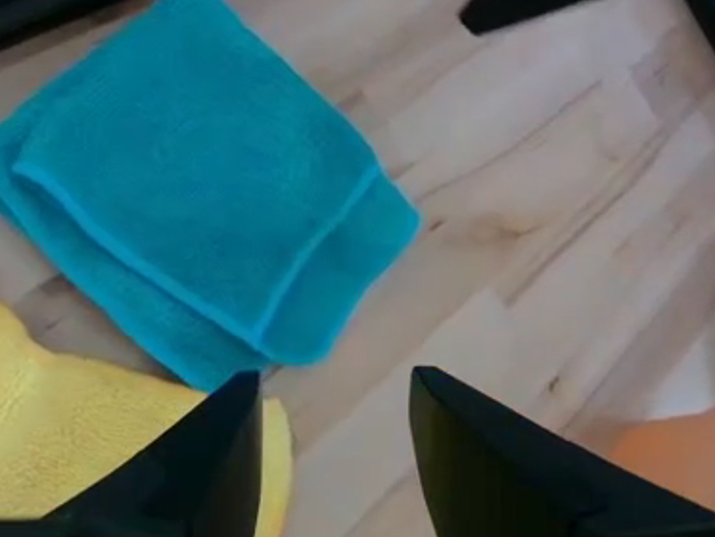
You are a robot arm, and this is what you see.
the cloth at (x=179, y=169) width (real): 16.6 cm
